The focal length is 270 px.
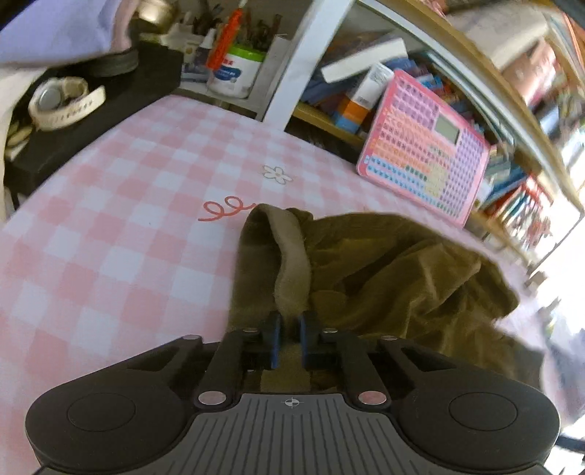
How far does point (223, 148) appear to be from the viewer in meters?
0.305

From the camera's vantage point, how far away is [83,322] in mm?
115

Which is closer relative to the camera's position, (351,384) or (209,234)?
(351,384)

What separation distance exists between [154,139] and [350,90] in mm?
343

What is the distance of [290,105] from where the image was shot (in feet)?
1.320

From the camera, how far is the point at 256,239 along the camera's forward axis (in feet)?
0.659

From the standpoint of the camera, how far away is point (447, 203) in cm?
49.8

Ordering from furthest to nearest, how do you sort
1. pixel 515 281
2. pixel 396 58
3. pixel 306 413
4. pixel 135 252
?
1. pixel 515 281
2. pixel 396 58
3. pixel 135 252
4. pixel 306 413

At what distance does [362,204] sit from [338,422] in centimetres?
34.0

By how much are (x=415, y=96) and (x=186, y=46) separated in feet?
1.547

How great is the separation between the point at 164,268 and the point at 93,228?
0.208 ft

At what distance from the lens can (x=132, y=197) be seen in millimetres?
191

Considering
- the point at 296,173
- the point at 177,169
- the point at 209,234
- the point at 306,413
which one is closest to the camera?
the point at 306,413

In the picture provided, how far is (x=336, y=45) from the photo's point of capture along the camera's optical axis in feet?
1.306

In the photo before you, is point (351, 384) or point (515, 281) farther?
point (515, 281)

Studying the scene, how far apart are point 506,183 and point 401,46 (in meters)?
0.484

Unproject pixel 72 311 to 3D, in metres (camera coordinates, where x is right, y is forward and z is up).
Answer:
(-0.125, 0.115, -0.033)

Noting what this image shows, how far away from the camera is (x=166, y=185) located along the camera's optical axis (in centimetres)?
21.9

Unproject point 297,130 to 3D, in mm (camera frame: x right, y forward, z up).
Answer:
(8, 470, 225)

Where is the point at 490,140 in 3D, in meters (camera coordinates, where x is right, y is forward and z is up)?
(0.469, 0.484, 0.266)

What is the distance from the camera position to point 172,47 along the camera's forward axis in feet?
1.222

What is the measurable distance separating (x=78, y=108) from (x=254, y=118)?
0.333m

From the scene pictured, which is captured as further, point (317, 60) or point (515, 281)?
point (515, 281)
